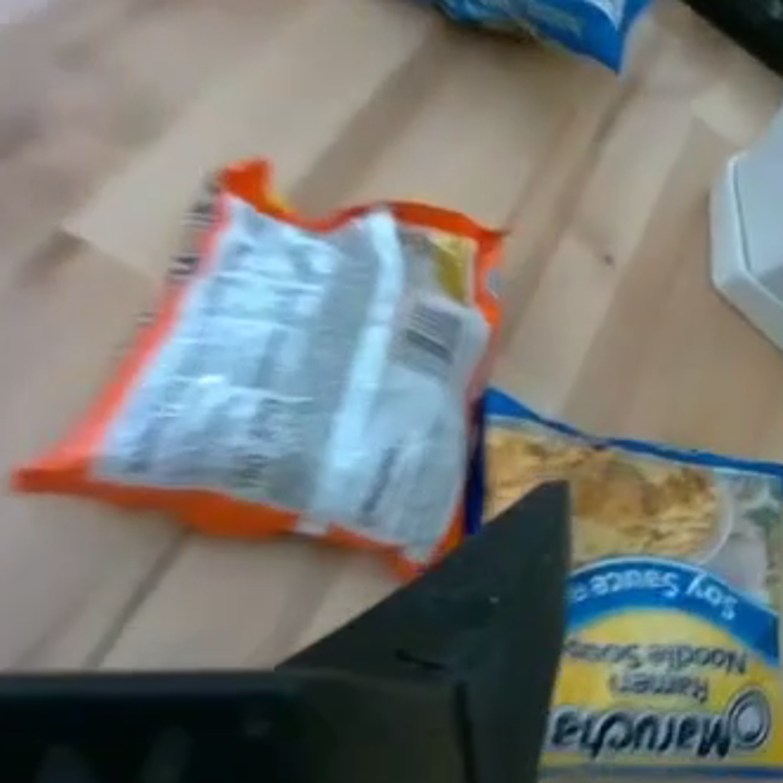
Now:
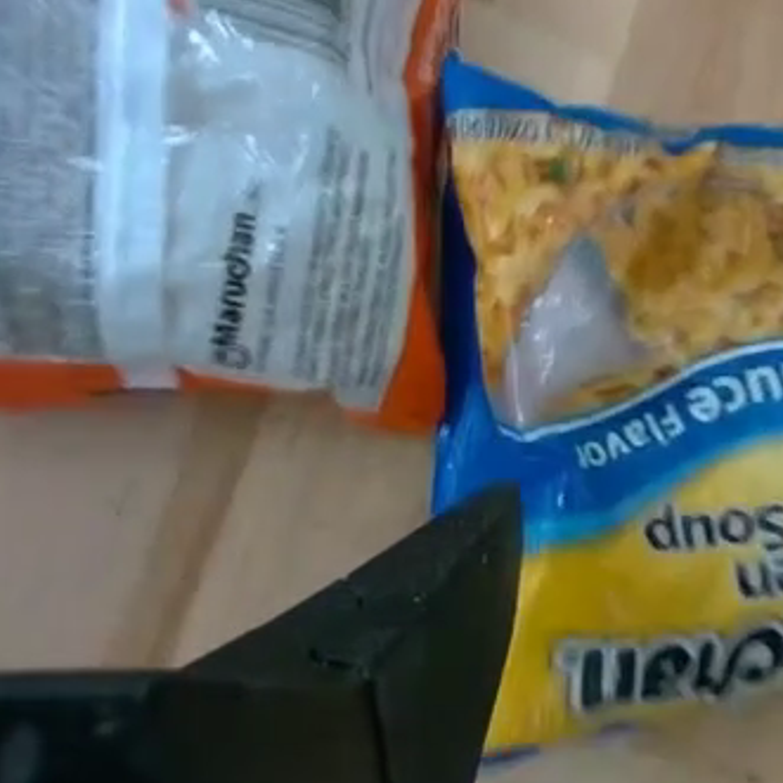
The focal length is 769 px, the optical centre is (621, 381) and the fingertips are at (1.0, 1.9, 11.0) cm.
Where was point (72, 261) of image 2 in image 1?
[316, 458]
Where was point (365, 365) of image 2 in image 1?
[427, 535]
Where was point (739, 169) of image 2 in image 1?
[628, 462]
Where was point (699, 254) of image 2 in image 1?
[604, 504]
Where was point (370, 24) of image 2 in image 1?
[458, 369]
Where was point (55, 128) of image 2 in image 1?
[323, 399]
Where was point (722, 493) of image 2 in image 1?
[606, 634]
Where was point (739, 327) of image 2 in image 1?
[622, 546]
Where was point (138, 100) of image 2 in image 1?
[362, 392]
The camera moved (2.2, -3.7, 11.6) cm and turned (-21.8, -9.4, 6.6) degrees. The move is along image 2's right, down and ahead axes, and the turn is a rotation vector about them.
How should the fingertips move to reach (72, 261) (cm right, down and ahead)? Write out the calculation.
Same point in image 1: (316, 458)
Lens distortion: small
With the camera's turn undone = (316, 458) rotated by (21.8, 9.4, -6.6) degrees = (443, 190)
Parallax in x = 443 − 72 = 371 px
Pixels from centre = 443 − 621 = -178 px
Depth = (focal length × move right − pixels from centre × move ahead) / parallax = (769 × 2.2 − (-178) × 11.6) / 371 = (1691.8 − (-2064.8)) / 371 = 3756.6 / 371 = 10.1 cm
Right of the camera = (x − centre x) × depth / focal length = (72 − 621) × 10.1 / 769 = -7.2 cm
Down from the camera = (y − centre y) × depth / focal length = (261 − 381) × 10.1 / 769 = -1.6 cm
Offset = (right, down, depth) − fingertips = (-7.2, -1.6, 10.1) − (1.0, 1.9, 11.0) = (-8.2, -3.5, -0.9) cm
Between the fingers? no
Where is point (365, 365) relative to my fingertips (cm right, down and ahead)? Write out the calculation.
Same point in image 1: (427, 535)
Lens distortion: small
With the camera's turn undone = (427, 535) rotated by (21.8, 9.4, -6.6) degrees = (560, 252)
Parallax in x = 560 − 365 = 195 px
Pixels from centre = 560 − 621 = -61 px
Depth = (focal length × move right − pixels from centre × move ahead) / parallax = (769 × 2.2 − (-61) × 11.6) / 195 = (1691.8 − (-707.6)) / 195 = 2399.4 / 195 = 12.3 cm
Right of the camera = (x − centre x) × depth / focal length = (365 − 621) × 12.3 / 769 = -4.1 cm
Down from the camera = (y − centre y) × depth / focal length = (365 − 381) × 12.3 / 769 = -0.3 cm
Offset = (right, down, depth) − fingertips = (-4.1, -0.3, 12.3) − (1.0, 1.9, 11.0) = (-5.1, -2.2, 1.3) cm
Between the fingers? no
